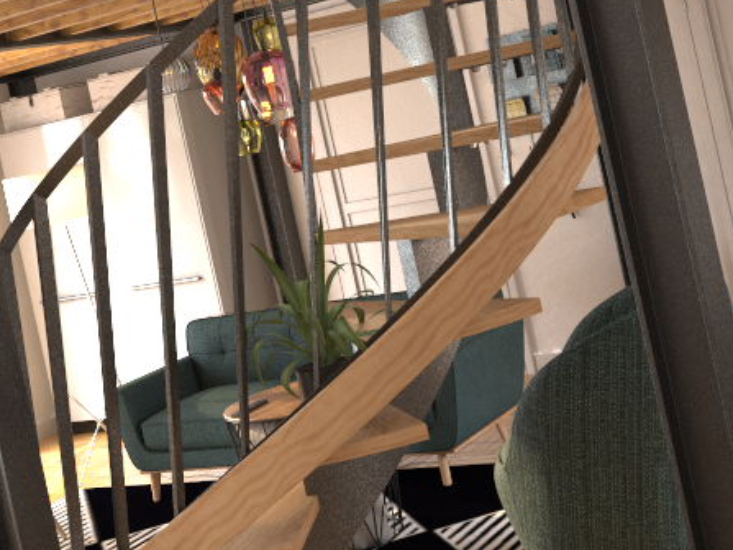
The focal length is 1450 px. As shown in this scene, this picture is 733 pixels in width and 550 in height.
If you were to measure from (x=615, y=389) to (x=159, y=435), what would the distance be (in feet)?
10.6

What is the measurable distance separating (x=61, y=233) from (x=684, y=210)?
696 centimetres

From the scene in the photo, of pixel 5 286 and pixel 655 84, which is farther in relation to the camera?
pixel 5 286

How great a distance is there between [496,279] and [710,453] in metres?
1.04

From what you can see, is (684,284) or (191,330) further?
(191,330)

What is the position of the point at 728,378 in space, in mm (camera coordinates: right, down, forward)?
(685, 192, 2804)

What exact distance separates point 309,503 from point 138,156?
4.96 meters

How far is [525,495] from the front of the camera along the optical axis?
481 cm

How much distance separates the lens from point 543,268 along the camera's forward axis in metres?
8.25

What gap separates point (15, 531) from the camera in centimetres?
381

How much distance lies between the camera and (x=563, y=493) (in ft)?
15.4

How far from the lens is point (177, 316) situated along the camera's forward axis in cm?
888

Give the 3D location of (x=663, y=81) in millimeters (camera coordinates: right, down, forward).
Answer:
(561, -365, 2733)

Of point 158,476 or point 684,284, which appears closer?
point 684,284

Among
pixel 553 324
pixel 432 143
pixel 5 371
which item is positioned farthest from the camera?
pixel 553 324

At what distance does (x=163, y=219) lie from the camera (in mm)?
3758

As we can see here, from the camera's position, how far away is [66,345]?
9389 mm

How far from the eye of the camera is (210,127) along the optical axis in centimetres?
881

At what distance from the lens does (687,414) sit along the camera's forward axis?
289 centimetres

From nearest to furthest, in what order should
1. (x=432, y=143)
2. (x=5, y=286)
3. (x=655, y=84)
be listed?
(x=655, y=84), (x=5, y=286), (x=432, y=143)

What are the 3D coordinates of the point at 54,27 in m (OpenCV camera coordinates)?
(-1.52, -1.20, 6.95)

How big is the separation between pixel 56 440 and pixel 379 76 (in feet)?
20.8

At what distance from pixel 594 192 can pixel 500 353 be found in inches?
105
